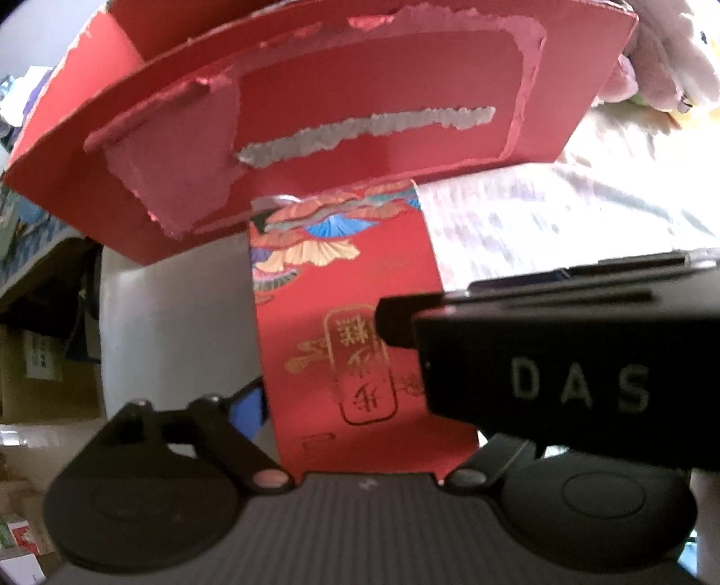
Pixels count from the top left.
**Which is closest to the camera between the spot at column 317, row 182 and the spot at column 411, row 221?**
The spot at column 411, row 221

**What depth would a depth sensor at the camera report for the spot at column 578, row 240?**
18.1 cm

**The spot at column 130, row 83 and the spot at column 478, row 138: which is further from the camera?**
The spot at column 478, row 138

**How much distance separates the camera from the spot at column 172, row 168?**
13.6 cm

